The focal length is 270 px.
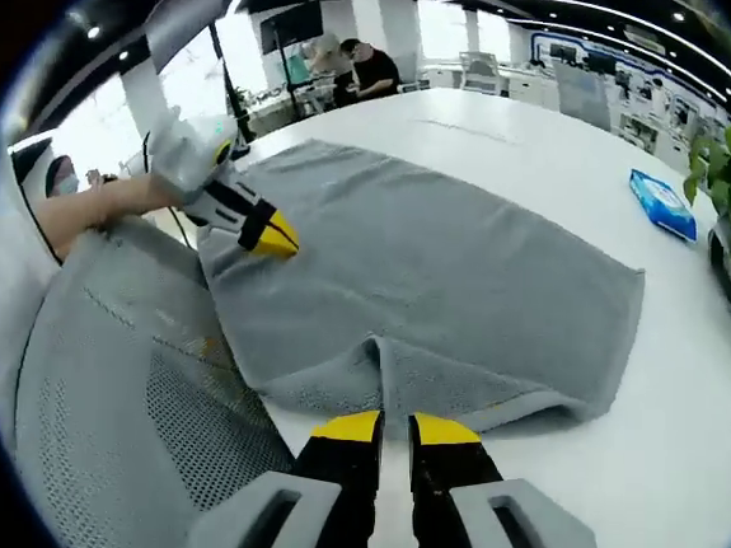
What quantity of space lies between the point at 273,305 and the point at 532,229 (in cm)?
27.5

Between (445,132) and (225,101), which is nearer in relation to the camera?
(445,132)

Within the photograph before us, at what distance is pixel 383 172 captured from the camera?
0.39 metres

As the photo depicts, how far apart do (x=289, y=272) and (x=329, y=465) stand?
0.22m

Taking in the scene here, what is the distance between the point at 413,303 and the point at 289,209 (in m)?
0.24

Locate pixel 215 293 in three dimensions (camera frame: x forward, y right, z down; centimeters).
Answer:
(26.6, -16.8, 1.9)

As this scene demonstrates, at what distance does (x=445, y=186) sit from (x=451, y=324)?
0.712ft

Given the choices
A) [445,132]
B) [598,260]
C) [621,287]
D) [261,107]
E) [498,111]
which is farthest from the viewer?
[261,107]

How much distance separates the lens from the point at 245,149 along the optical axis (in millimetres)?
675

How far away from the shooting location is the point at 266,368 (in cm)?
19.0

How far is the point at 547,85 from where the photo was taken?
65.41 inches

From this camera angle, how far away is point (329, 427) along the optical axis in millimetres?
88

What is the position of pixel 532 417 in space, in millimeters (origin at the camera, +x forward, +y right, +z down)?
(123, 99, 87)

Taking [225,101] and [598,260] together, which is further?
[225,101]

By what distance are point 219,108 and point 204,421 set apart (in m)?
0.95

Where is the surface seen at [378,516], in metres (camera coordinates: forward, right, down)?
(0.105, 0.003, 0.136)

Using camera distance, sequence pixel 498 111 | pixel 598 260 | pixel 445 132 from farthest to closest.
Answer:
pixel 498 111
pixel 445 132
pixel 598 260

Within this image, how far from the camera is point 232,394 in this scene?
179 mm

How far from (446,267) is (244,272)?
0.21 m

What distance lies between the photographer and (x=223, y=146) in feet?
0.63

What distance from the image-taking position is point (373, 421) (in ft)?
0.30

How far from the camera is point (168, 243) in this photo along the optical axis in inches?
11.43

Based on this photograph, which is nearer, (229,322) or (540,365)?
(540,365)
